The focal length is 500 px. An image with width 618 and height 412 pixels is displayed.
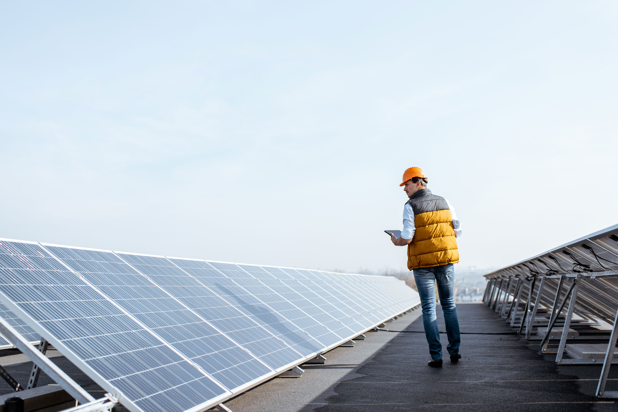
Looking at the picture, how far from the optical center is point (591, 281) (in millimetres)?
8305

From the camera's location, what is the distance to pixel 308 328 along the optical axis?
8.31m

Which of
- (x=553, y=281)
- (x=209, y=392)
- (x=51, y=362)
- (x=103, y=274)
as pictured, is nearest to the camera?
(x=51, y=362)

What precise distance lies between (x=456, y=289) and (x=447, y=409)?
168ft

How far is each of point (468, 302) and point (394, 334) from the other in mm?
31221

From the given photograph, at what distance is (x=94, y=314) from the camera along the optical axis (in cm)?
468

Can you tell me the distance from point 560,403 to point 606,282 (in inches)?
147

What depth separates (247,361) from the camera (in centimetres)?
556

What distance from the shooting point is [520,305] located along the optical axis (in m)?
24.4

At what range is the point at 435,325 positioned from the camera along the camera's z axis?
7023 millimetres

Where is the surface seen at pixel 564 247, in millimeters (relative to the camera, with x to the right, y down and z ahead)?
(3662, 589, 7098)

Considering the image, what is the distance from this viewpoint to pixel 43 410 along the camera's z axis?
4086 millimetres

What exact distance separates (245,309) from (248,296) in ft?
2.97

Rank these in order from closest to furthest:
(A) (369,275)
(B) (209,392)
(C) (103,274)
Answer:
(B) (209,392) → (C) (103,274) → (A) (369,275)

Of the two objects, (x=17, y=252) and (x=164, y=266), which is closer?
(x=17, y=252)

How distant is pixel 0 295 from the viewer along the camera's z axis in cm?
382

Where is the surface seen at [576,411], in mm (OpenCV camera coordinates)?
(2343, 1802, 4340)

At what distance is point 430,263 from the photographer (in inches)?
283

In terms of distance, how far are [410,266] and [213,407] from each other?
3987 millimetres

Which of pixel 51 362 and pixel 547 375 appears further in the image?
pixel 547 375

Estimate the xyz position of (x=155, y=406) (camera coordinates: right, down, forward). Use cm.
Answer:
(-117, 153, 378)

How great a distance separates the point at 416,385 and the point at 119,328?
11.0 ft

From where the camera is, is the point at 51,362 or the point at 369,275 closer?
the point at 51,362
